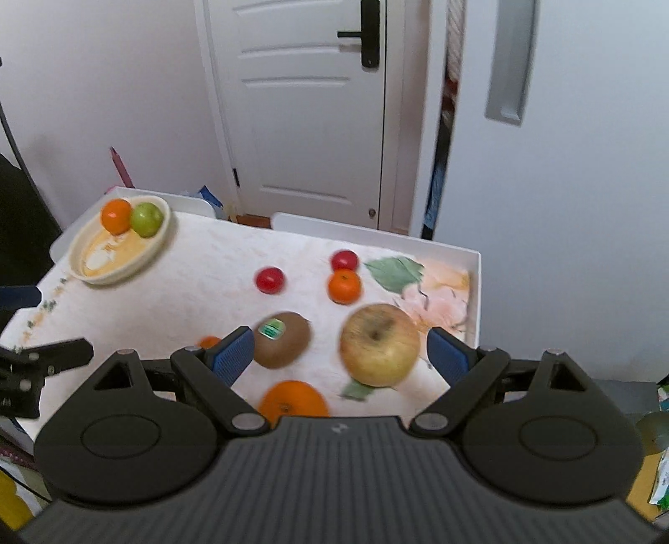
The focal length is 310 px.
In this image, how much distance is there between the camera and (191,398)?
7.0cm

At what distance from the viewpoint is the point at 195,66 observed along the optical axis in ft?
3.595

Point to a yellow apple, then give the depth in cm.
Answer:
(379, 344), 24.2 cm

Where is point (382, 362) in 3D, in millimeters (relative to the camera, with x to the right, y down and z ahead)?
(35, 84, 236)

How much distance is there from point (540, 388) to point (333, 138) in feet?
4.263

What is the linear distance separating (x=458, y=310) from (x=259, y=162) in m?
1.348

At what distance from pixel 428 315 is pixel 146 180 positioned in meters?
1.188

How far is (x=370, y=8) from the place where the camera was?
815 millimetres

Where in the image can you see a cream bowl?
(120, 252)

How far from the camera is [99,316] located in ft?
1.065

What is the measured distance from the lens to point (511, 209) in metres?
0.370

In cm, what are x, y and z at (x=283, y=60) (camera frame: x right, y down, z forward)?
(-21.8, -78.2, 105.9)

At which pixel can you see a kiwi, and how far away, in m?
(282, 345), 0.272 m

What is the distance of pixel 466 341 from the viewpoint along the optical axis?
11.68 inches

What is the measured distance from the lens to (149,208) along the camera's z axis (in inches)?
16.35

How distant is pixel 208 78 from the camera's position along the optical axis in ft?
3.869

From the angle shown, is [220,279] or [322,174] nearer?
[220,279]

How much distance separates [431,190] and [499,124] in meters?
0.132

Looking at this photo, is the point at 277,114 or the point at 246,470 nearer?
the point at 246,470
